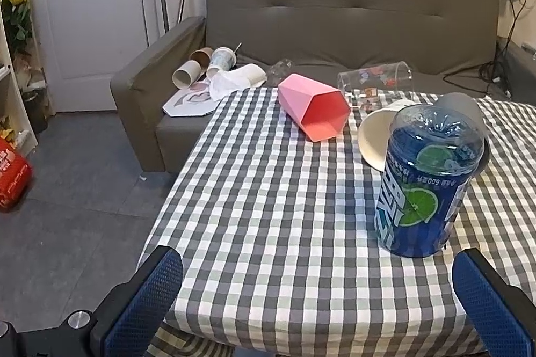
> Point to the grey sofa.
<350, 14>
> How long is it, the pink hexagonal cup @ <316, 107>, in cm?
around 10.3 cm
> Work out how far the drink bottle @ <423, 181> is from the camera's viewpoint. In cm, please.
around 21.2 cm
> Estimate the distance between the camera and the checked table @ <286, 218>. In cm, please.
around 29.0 cm
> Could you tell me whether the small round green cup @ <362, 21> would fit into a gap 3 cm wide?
I can't tell, because I don't see any small round green cup.
